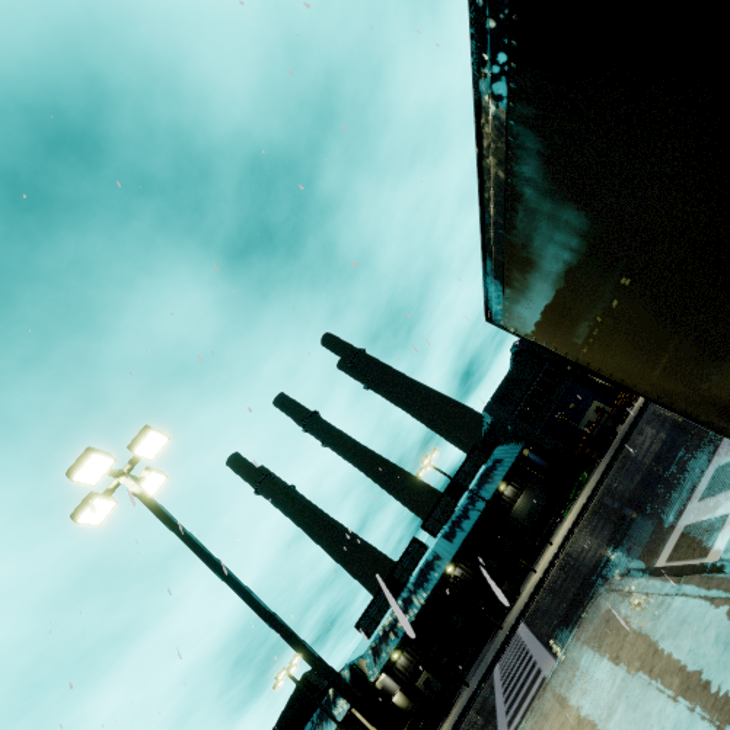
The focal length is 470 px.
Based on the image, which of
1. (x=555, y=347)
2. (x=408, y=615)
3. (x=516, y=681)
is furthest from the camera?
(x=408, y=615)

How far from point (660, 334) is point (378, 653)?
4389cm

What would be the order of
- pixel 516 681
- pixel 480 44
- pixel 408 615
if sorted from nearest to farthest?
pixel 480 44
pixel 516 681
pixel 408 615

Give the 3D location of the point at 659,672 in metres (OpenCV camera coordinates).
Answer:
(3.73, 3.89, 5.60)

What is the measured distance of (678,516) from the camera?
9572 millimetres

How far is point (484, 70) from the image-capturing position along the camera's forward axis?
278 centimetres

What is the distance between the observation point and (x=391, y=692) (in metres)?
37.9

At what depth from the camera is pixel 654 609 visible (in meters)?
6.94

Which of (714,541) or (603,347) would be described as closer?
(603,347)

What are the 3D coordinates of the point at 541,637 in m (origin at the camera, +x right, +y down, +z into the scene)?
(6.37, 9.81, 16.10)

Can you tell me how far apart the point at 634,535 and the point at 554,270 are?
37.3 ft

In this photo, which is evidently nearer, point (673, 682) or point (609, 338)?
point (609, 338)

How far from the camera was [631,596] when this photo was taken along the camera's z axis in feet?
27.5

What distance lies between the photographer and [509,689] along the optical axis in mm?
15996

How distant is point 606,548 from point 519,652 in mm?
7622

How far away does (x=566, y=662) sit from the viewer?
32.6ft

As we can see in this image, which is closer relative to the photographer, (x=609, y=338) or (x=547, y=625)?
(x=609, y=338)

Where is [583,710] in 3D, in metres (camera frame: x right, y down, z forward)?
(3.60, 5.67, 7.26)

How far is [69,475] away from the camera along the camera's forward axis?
926 cm

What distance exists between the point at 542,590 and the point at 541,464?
23691mm

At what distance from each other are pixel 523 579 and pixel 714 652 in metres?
37.5

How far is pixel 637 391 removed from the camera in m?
4.65

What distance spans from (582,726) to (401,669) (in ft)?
134
